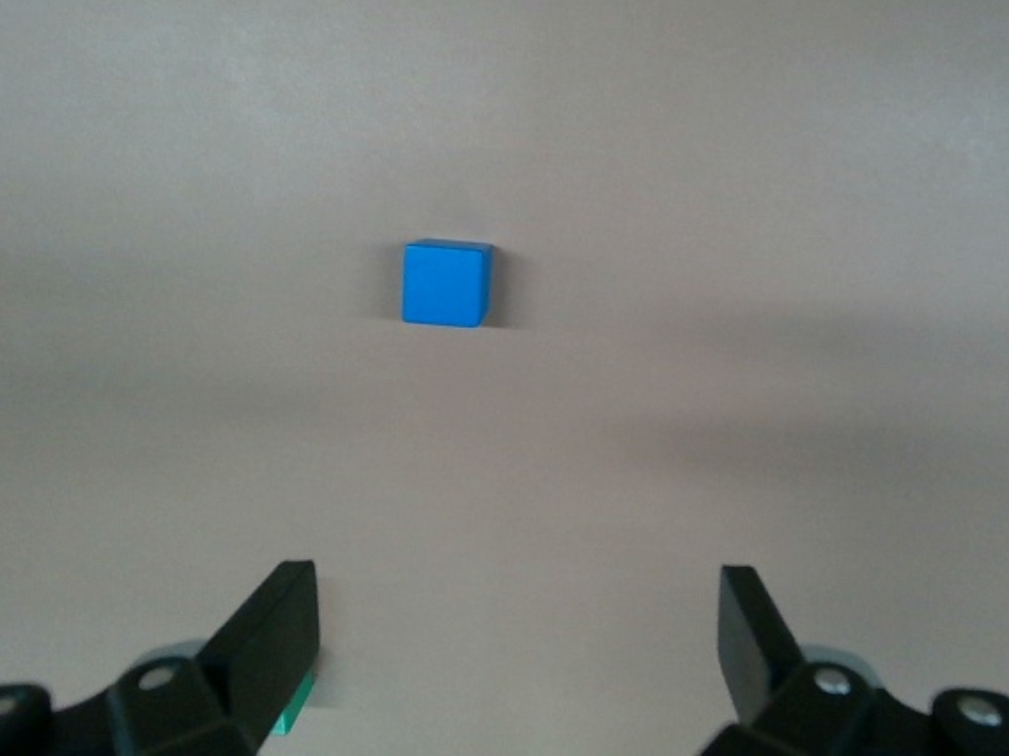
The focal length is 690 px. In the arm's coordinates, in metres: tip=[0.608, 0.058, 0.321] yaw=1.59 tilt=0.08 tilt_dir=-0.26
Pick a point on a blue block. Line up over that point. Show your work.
Blue block: pixel (446, 285)
Spot straight below the gripper: (560, 332)
Gap right in the image ≈ -0.068 m
Gap up in the image ≈ 0.039 m
Image right, in the arm's axes = (cos(yaw), sin(yaw)) = (cos(1.59), sin(1.59)) = (-0.019, 1.000)
Image up, in the arm's axes = (-sin(yaw), cos(yaw)) = (-1.000, -0.019)
Move = gap right · image right + gap up · image up = -0.068 · (-0.019, 1.000) + 0.039 · (-1.000, -0.019) = (-0.038, -0.069) m
Target = tip + move = (0.608, 0.058) + (-0.038, -0.069) = (0.570, -0.011) m
Length of the move = √((-0.038)² + (-0.069)²) = 0.079 m
Lined up already (within 0.02 m)? 0.079 ≥ 0.02, so no
